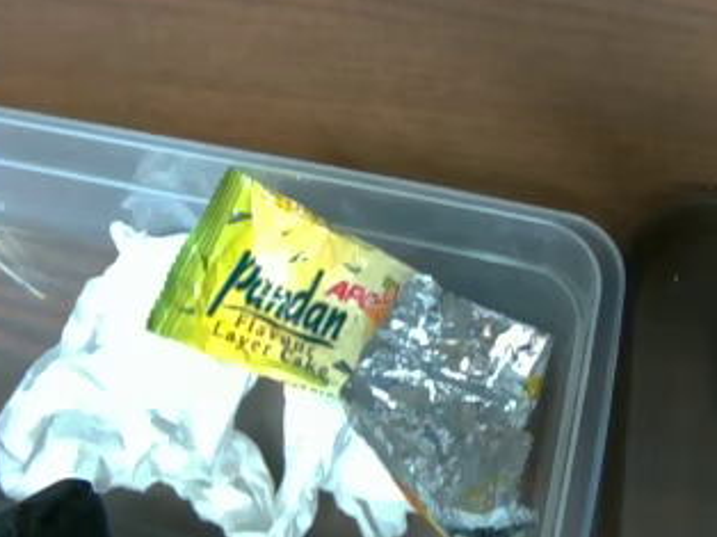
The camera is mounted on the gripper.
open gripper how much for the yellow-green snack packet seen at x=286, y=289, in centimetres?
6.5 centimetres
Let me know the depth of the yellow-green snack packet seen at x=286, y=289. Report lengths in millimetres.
242 millimetres
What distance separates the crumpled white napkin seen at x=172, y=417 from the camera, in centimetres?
25.4 centimetres
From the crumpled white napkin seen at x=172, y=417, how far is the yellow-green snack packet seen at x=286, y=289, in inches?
2.5 inches
